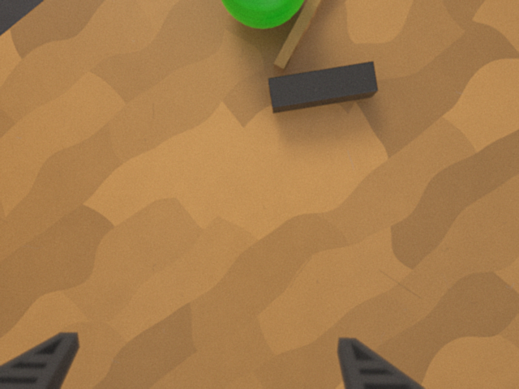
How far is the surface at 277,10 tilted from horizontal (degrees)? 64 degrees
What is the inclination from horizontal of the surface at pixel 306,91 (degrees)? 0 degrees
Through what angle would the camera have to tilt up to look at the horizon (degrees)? 88 degrees
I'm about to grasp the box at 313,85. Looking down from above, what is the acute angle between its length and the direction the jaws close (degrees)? 10 degrees
